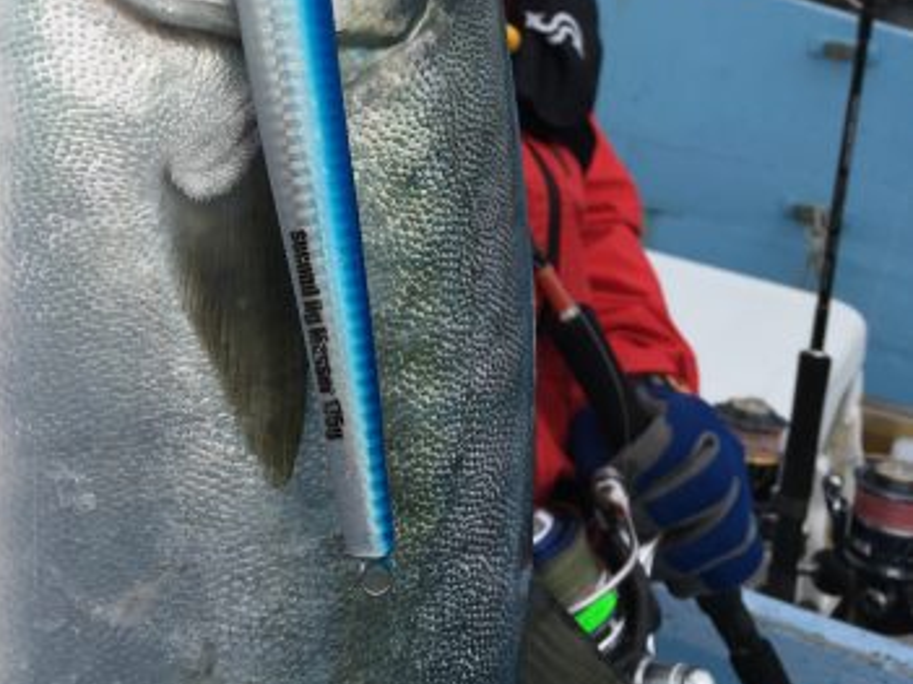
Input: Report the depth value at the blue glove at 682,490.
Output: 1.23 metres.
